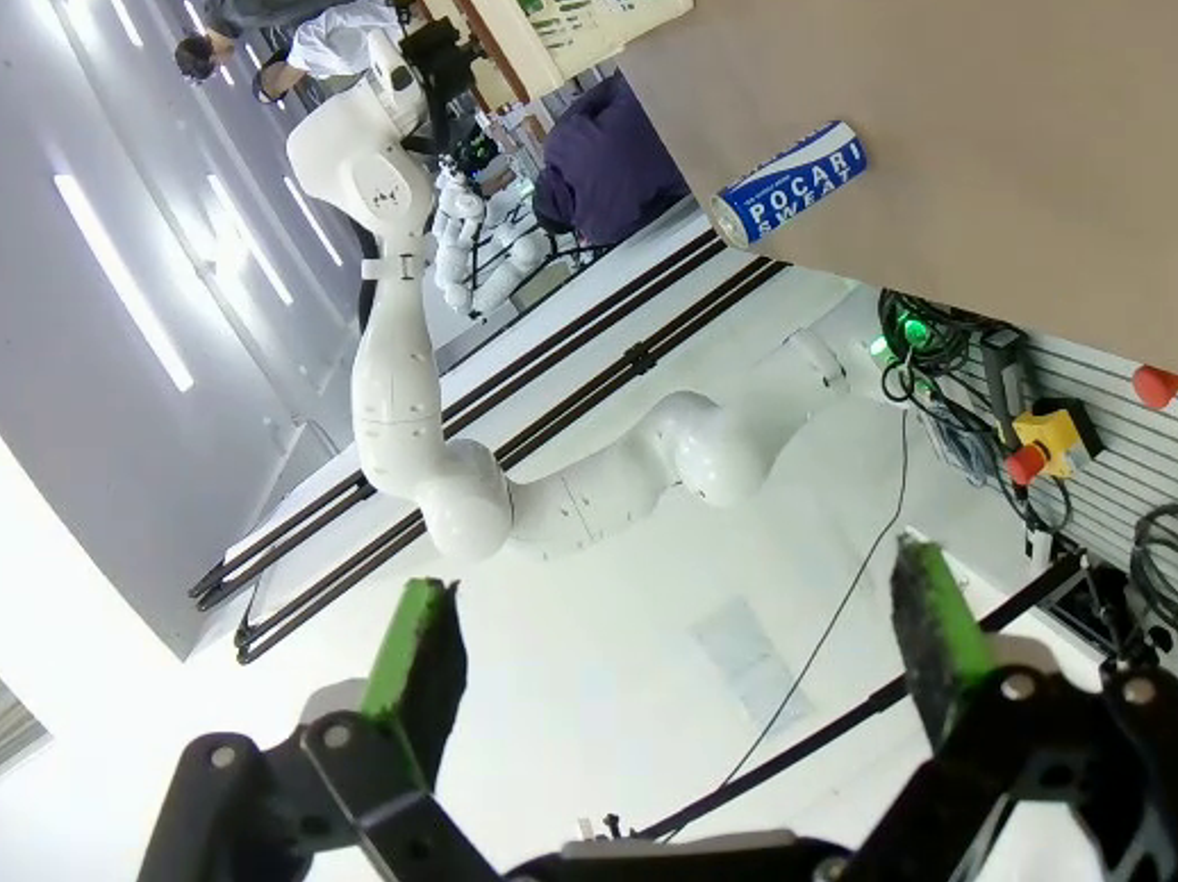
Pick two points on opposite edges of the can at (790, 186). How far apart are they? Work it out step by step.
True size ≈ 4.7 cm
Edges: (774, 160), (804, 208)
Size in the image = sqrt((804 - 774)^2 + (208 - 160)^2) = 57 px
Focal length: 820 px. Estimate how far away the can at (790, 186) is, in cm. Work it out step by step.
Depth = focal length * true size / size in the image = 820 * 4.7 / 57 = 67.6 cm
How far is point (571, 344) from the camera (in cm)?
173.7
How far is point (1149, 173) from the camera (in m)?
0.392
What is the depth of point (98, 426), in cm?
226.8
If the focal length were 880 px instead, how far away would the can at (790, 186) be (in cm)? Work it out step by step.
Depth = focal length * true size / size in the image = 880 * 4.7 / 57 = 72.6 cm
